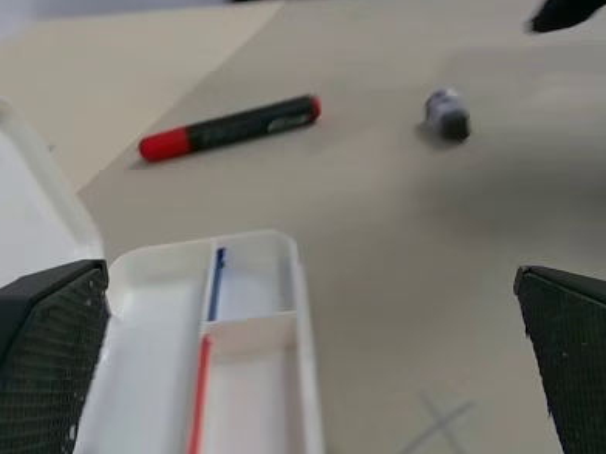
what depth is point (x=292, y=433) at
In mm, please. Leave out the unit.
192
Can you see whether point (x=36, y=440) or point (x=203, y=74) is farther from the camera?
point (x=203, y=74)
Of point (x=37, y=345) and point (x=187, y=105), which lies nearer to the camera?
point (x=37, y=345)
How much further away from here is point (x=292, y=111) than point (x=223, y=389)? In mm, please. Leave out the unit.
193
